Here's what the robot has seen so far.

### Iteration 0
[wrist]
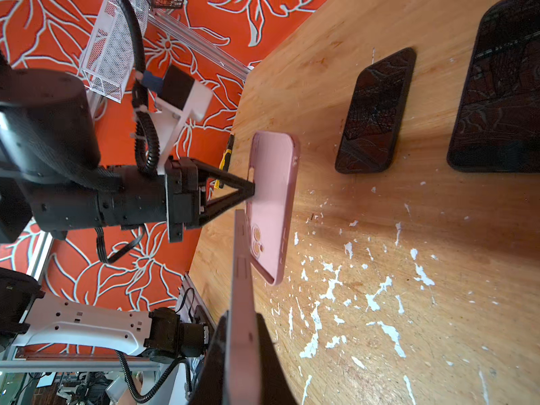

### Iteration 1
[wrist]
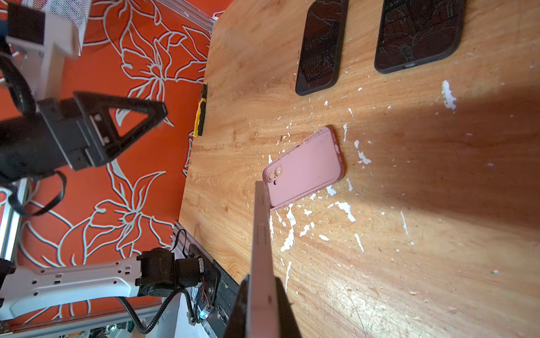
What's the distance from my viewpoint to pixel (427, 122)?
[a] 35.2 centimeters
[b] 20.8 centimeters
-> [b] 20.8 centimeters
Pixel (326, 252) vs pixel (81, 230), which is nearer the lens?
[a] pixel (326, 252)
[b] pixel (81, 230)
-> [a] pixel (326, 252)
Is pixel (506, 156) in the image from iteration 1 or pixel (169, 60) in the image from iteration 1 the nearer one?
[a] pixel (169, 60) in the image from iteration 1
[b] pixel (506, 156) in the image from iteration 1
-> [b] pixel (506, 156) in the image from iteration 1
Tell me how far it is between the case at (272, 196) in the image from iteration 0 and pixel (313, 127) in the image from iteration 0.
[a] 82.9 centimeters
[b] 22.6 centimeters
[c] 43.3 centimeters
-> [b] 22.6 centimeters
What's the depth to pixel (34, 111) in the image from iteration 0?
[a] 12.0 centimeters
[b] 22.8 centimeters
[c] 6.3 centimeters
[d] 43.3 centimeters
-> [a] 12.0 centimeters
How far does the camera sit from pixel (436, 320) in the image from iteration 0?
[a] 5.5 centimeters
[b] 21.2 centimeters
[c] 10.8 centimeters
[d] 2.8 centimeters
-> [b] 21.2 centimeters
